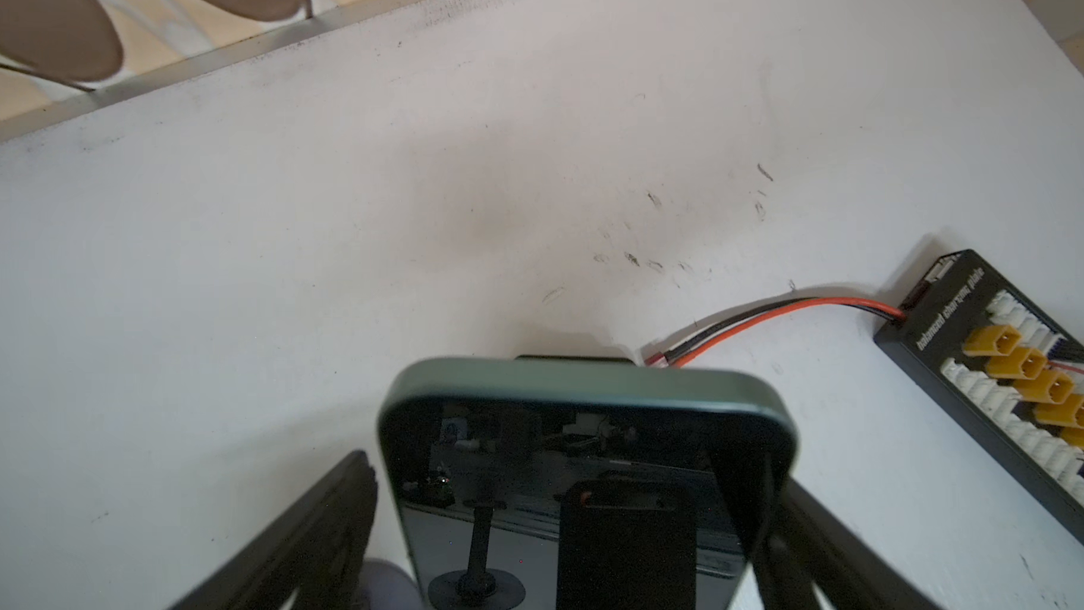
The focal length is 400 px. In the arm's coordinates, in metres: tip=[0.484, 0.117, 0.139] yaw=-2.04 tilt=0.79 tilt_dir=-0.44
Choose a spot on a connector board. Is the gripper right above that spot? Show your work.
Connector board: at (972, 342)
Spot straight below the gripper: (559, 427)
Gap right in the image ≈ 0.212 m
Gap up in the image ≈ 0.041 m
Image right, in the arm's axes = (cos(yaw), sin(yaw)) = (cos(-2.04), sin(-2.04)) = (-0.452, -0.892)
Image up, in the arm's axes = (-sin(yaw), cos(yaw)) = (0.892, -0.452)
Move = gap right · image right + gap up · image up = 0.212 · (-0.452, -0.892) + 0.041 · (0.892, -0.452) = (-0.059, -0.208) m
New position = tip + move = (0.484, 0.117) + (-0.059, -0.208) = (0.425, -0.091) m
Distance to move = √((-0.059)² + (-0.208)²) = 0.216 m
Lined up (within 0.02 m)? 0.216 ≥ 0.02, so no
